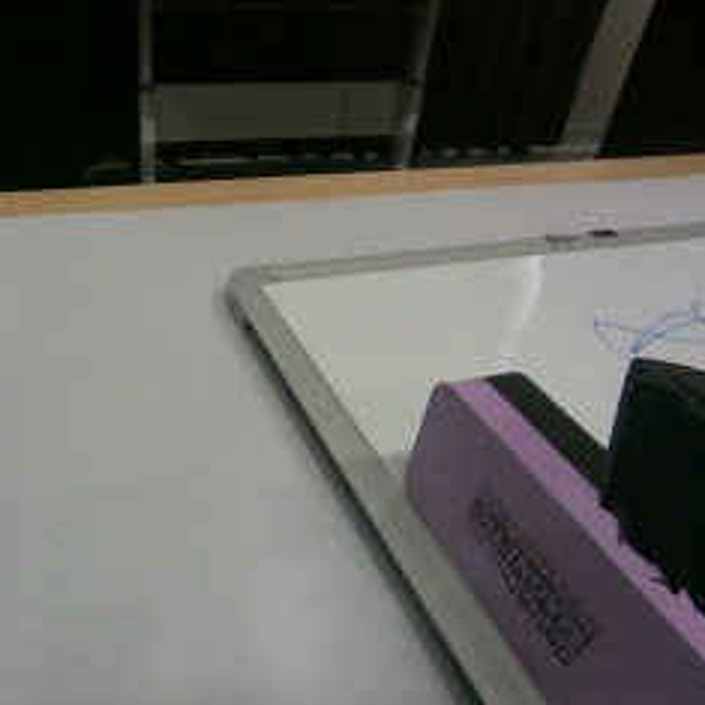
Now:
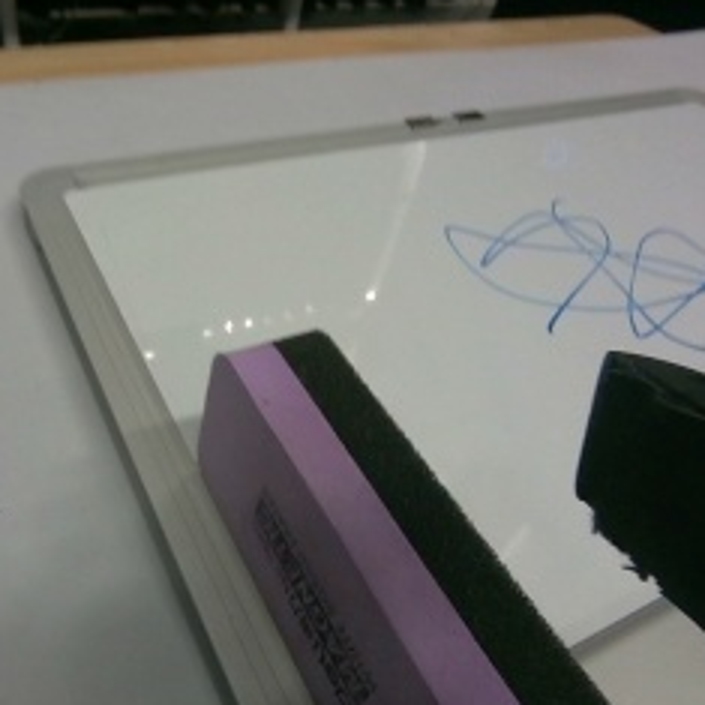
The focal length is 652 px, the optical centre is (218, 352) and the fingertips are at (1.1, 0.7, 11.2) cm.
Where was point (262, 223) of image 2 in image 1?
[430, 313]
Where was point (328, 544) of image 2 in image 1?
[551, 514]
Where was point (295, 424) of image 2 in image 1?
[512, 430]
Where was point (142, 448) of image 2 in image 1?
[356, 473]
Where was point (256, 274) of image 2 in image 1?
[431, 352]
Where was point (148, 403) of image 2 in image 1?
[355, 441]
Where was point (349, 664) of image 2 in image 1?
[571, 617]
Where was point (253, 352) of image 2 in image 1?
[468, 383]
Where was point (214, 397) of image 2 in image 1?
[431, 419]
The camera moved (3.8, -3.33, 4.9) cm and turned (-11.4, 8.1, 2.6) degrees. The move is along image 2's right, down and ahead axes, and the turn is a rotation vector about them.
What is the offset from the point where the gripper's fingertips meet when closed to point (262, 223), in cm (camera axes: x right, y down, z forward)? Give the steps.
In image 1: (430, 313)
Lens distortion: small
Without the rotation = (430, 313) rotated by (11.4, -8.1, -2.6) degrees = (332, 175)
Shift in x = 332 - 262 = 70 px
Pixels from centre = 332 - 218 = 114 px
Depth = (focal length * move right - pixels from centre * move ahead) / shift = (652 * 3.8 - 114 * 4.9) / 70 = (2477.6 - 558.6) / 70 = 1919 / 70 = 27.4 cm
Right of the camera = (x - centre x) * depth / focal length = (262 - 218) * 27.4 / 652 = 1.8 cm
Down from the camera = (y - centre y) * depth / focal length = (223 - 352) * 27.4 / 652 = -5.4 cm
Offset = (right, down, depth) - fingertips = (1.8, -5.4, 27.4) - (1.1, 0.7, 11.2) = (0.7, -6.1, 16.2) cm
Is that point where the fingertips would close? no
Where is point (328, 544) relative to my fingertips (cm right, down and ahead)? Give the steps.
In image 1: (551, 514)
Lens distortion: small
Without the rotation = (551, 514) rotated by (11.4, -8.1, -2.6) degrees = (439, 364)
Shift in y = 364 - 544 = -180 px
Pixels from centre = 364 - 352 = 12 px
Depth = (focal length * move down - pixels from centre * move ahead) / shift = (652 * (-3.33) - 12 * 4.9) / (-180) = (-2171.16 - 58.8) / (-180) = -2229.96 / (-180) = 12.4 cm
Right of the camera = (x - centre x) * depth / focal length = (328 - 218) * 12.4 / 652 = 2.1 cm
Down from the camera = (y - centre y) * depth / focal length = (544 - 352) * 12.4 / 652 = 3.7 cm
Offset = (right, down, depth) - fingertips = (2.1, 3.7, 12.4) - (1.1, 0.7, 11.2) = (1.0, 3.0, 1.2) cm
Is that point where the fingertips would close? no
